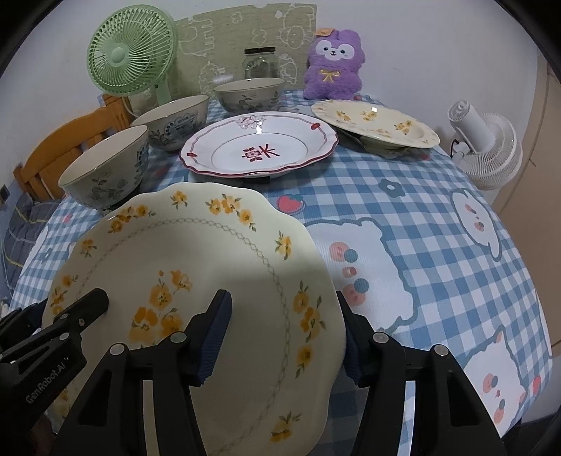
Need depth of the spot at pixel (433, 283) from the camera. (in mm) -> 129 millimetres
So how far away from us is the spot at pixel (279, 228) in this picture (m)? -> 0.127 metres
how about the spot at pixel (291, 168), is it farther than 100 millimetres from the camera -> Yes
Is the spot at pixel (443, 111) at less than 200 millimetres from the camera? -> No
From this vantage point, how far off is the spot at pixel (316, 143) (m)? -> 0.224 metres
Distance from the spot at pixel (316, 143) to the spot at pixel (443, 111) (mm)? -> 668 millimetres
